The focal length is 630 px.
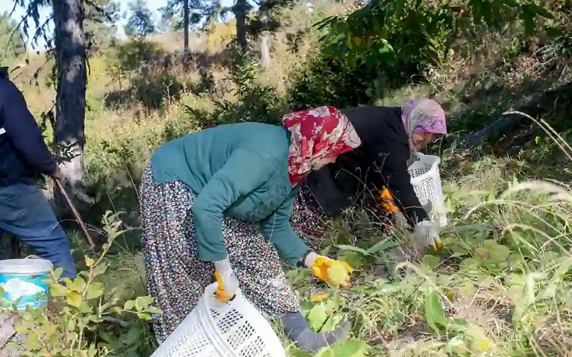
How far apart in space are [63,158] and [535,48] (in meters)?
6.10

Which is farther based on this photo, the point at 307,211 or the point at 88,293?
the point at 307,211

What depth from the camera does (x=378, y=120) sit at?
11.6ft

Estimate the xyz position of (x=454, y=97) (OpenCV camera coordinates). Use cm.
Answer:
(223, -108, 837)

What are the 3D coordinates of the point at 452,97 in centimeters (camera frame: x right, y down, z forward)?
(221, -108, 840)

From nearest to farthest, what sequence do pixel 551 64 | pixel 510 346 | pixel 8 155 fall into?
pixel 510 346, pixel 8 155, pixel 551 64

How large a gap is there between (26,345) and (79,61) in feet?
16.0

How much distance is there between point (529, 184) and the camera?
188cm

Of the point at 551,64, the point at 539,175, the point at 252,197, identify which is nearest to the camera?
the point at 252,197

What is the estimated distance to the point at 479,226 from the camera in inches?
128

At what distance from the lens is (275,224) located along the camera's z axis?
288cm

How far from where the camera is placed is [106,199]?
739 centimetres

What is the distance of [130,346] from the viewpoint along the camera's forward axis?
300 cm

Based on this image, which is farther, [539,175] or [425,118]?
[539,175]

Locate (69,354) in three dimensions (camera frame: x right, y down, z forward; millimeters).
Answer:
(-802, 650, 2346)

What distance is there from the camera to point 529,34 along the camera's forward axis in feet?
13.9

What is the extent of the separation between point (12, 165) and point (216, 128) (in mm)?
1446

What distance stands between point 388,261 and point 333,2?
14964mm

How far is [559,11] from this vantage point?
8103mm

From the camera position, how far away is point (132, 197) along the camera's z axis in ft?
25.2

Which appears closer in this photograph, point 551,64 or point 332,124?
point 332,124

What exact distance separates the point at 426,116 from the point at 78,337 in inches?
82.6

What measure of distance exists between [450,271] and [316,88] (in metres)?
7.42
